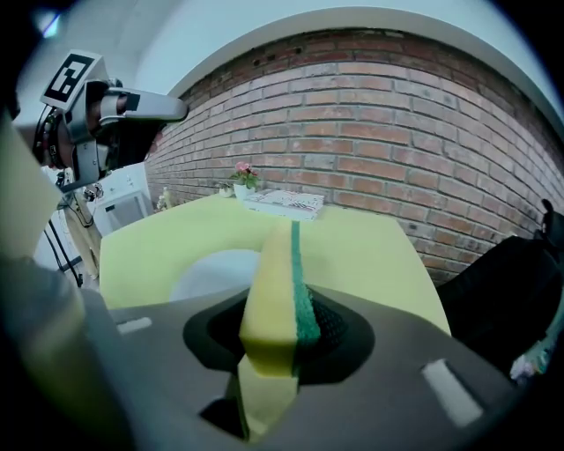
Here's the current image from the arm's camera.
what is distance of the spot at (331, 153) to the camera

The camera is 41.6 centimetres from the spot at (331, 153).

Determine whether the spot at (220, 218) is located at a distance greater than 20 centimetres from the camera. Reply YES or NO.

YES

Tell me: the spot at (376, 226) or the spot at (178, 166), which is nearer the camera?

the spot at (376, 226)

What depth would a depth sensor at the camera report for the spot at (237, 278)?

Roughly 17.6 centimetres from the viewpoint.

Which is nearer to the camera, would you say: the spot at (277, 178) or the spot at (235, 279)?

Looks like the spot at (235, 279).

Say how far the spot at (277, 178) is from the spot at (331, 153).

~23.7 centimetres

